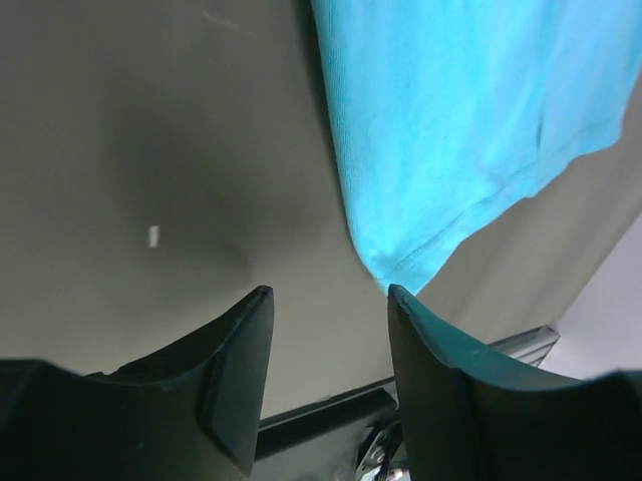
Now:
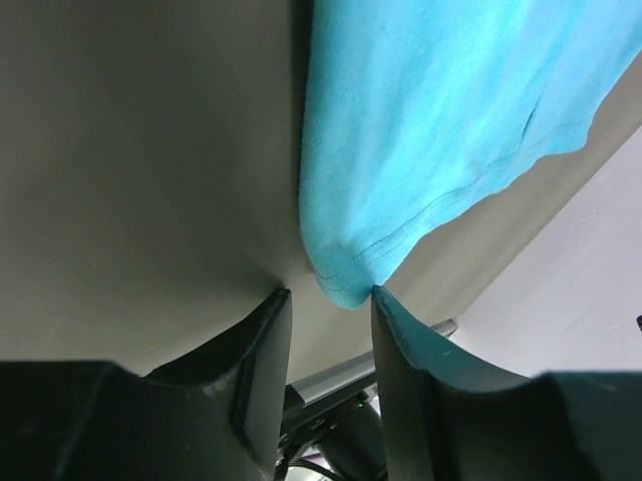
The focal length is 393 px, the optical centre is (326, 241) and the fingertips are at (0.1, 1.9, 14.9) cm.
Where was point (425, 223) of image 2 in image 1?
[461, 230]
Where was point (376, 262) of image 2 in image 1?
[419, 264]
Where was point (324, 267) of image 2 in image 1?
[375, 272]
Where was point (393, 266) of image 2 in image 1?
[436, 266]
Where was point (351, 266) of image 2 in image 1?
[398, 269]
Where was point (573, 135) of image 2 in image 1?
[602, 134]
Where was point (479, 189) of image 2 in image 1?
[509, 196]
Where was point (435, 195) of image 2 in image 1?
[464, 207]
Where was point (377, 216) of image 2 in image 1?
[413, 229]
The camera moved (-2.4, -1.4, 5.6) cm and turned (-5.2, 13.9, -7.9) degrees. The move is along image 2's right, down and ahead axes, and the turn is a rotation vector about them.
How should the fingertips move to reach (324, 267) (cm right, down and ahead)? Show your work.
Match in image 1: (375, 272)
Lens distortion: small
Corrected for the turn = (375, 272) rotated by (5.2, -13.9, 7.9) degrees = (277, 236)
Shift in x = 277 − 324 = -47 px
Pixels from centre = 277 − 326 = -49 px
Depth = (focal length × move right − pixels from centre × move ahead) ÷ shift = (393 × (-2.4) − (-49) × 5.6) ÷ (-47) = (-943.2 − (-274.4)) ÷ (-47) = -668.8 ÷ (-47) = 14.2 cm
Right of the camera = (x − centre x) × depth ÷ focal length = (324 − 326) × 14.2 ÷ 393 = -0.1 cm
Down from the camera = (y − centre y) × depth ÷ focal length = (267 − 241) × 14.2 ÷ 393 = 0.9 cm
Offset = (right, down, depth) − fingertips = (-0.1, 0.9, 14.2) − (0.1, 1.9, 14.9) = (-0.2, -1.0, -0.7) cm
Between the fingers? maybe
